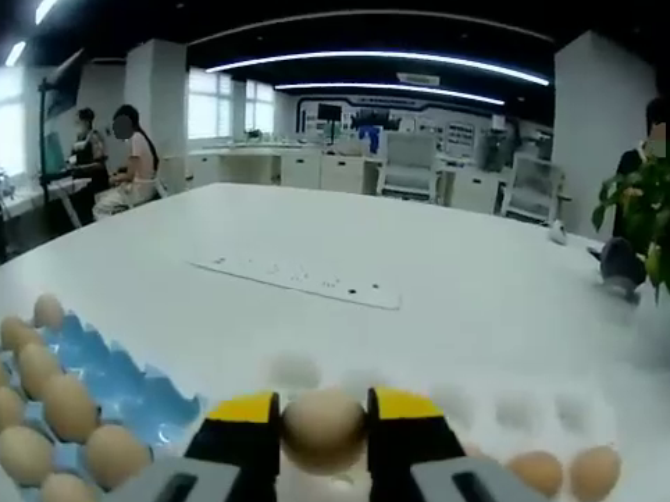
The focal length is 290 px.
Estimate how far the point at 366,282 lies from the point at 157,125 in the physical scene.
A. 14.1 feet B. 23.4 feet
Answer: A
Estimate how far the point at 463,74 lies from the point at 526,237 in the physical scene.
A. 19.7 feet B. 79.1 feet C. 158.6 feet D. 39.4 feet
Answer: A
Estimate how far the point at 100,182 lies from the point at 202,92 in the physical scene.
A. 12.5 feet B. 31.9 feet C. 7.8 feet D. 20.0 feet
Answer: A
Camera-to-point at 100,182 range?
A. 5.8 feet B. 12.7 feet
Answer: A
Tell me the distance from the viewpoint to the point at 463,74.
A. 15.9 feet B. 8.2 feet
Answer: A
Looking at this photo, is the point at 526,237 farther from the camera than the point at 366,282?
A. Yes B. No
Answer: A
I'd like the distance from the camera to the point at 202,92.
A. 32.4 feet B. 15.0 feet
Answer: B
